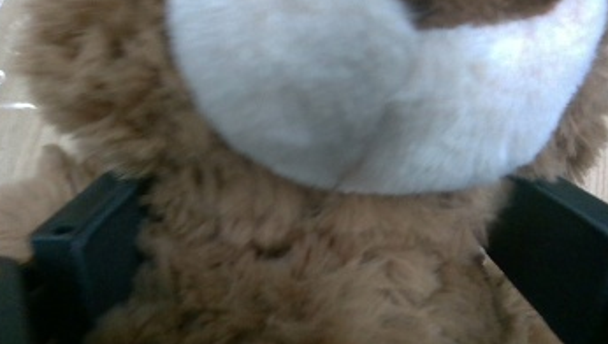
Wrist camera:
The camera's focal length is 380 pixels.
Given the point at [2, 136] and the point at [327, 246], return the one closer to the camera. The point at [327, 246]
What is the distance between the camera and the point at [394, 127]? 2.7 in
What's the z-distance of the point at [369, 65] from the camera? 2.5 in
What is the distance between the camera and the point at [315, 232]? 3.0 in
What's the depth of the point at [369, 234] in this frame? 3.0 in
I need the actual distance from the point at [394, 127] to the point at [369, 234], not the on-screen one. 0.9 in
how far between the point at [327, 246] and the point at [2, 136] 5.8 in
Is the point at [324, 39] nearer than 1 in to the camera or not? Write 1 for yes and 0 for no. 0
